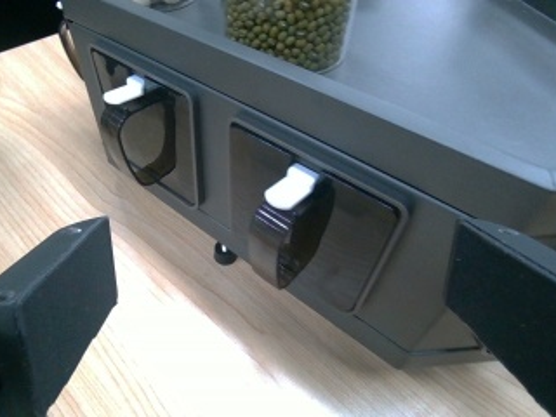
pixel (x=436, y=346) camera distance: 0.176m.
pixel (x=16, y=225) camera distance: 0.256m.
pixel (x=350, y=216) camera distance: 0.148m.
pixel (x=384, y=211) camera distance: 0.137m.
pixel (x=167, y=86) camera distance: 0.176m.
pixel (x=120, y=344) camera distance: 0.204m.
